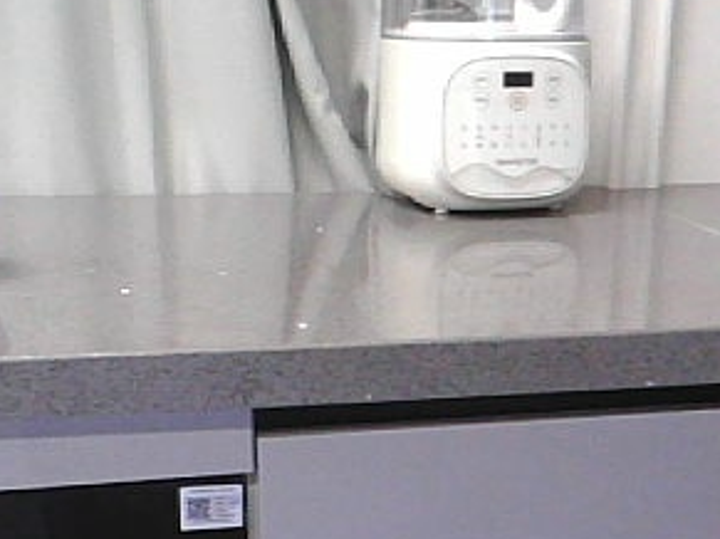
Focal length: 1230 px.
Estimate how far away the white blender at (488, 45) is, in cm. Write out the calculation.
Real span: about 20.0 cm
Edges: (382, 45), (587, 45)
Span in the image = 587 - 382 = 205 px
Depth = focal length * real span / span in the image = 1230 * 20.0 / 205 = 120.0 cm
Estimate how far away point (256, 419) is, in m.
0.79
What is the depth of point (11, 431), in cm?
74.3
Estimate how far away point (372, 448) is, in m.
0.80
